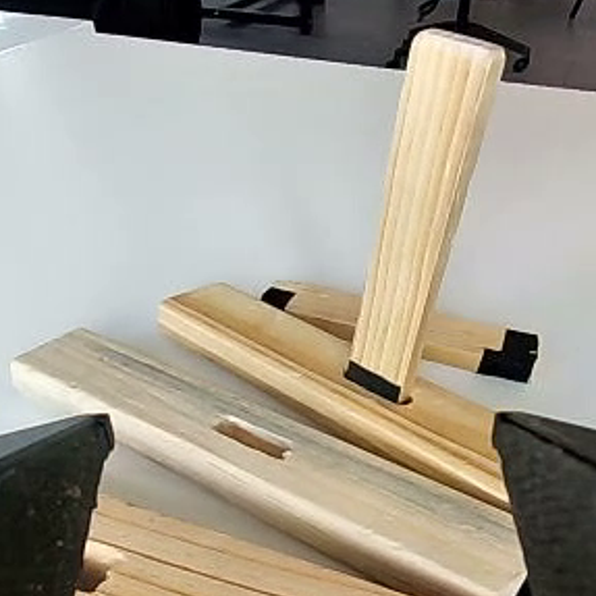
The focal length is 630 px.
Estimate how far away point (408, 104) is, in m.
0.190
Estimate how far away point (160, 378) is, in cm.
25.1
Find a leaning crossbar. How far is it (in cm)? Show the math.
Position in the image: (428, 212)
Edges: (374, 392), (463, 36)
Size in pixels = √((463 − 374)² + (392 − 36)²) = 367 px
Physical size ≈ 12.1 cm
Distance from the camera = focal length × physical size ÷ size in pixels = 630 × 12.1 ÷ 367 = 20.8 cm
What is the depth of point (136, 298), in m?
0.326
